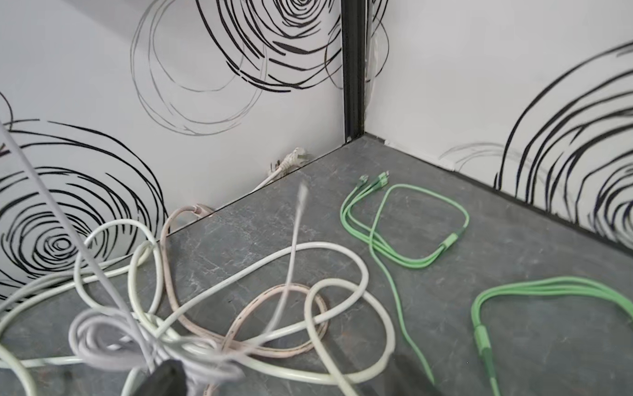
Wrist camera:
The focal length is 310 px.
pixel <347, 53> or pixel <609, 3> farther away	pixel <347, 53>
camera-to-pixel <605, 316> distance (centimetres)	30.7
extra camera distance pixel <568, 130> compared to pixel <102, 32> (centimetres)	6.2
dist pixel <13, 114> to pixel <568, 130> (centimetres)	65.6
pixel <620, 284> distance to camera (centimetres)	33.1
